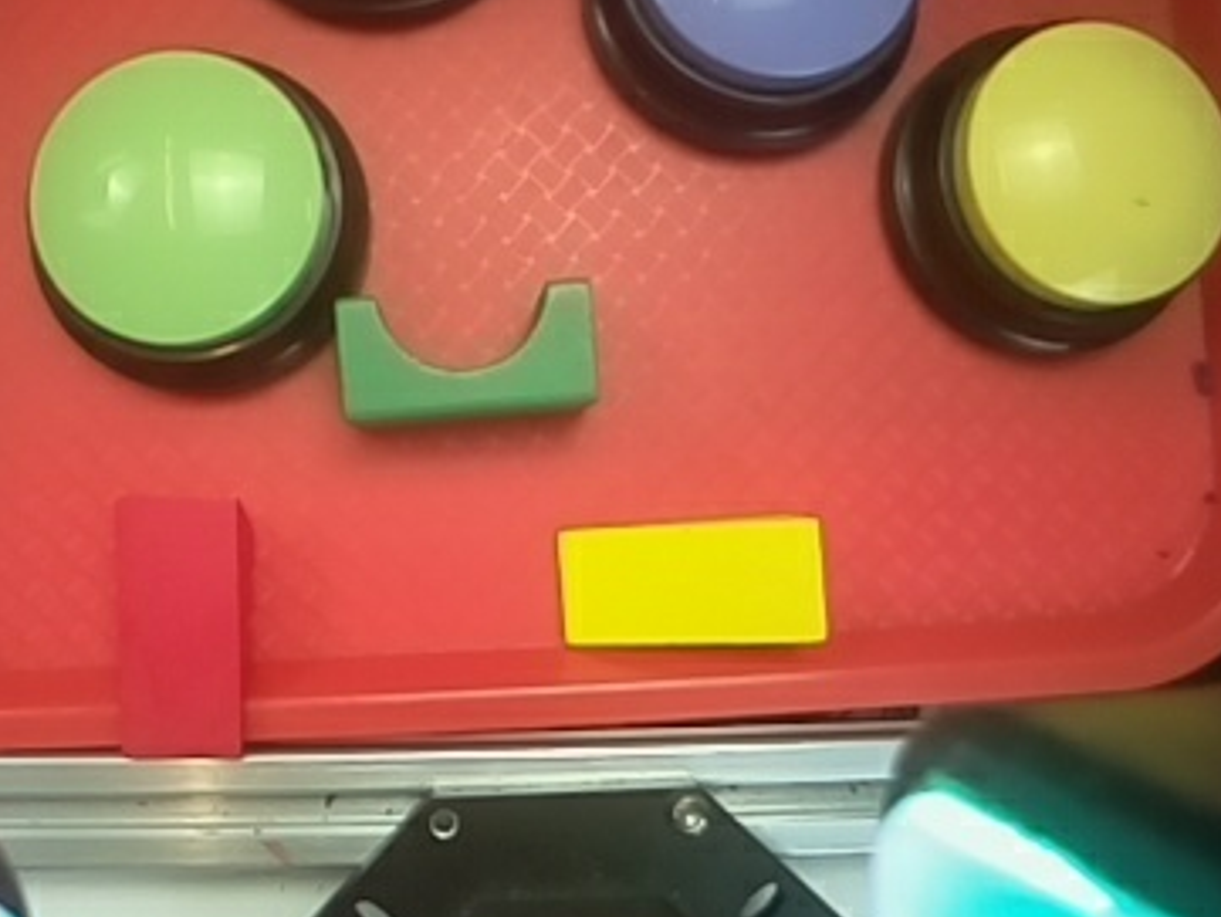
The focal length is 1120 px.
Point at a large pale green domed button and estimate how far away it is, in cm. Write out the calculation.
Position in the image: (184, 208)
Endpoints: (28, 208), (350, 208)
Size in pixels = 350 − 28 = 322 px
Actual size ≈ 7.4 cm
Distance = focal length × actual size / size in pixels = 1120 × 7.4 / 322 = 25.7 cm
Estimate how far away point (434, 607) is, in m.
0.287
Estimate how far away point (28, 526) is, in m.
0.288
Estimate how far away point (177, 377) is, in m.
0.275
